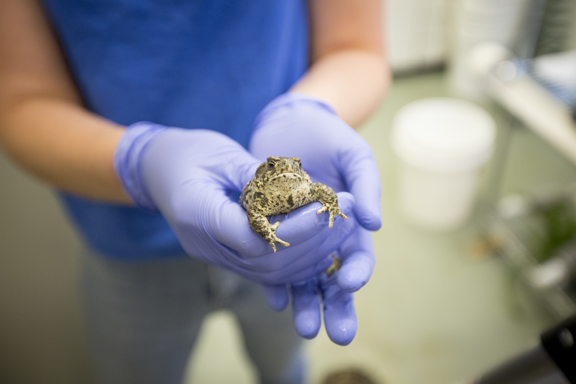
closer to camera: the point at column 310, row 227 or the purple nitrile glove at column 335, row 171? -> point at column 310, row 227
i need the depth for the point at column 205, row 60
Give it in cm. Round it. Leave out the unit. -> 46
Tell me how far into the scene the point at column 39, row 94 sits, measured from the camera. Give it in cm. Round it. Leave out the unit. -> 46
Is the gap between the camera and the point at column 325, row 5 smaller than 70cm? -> Yep
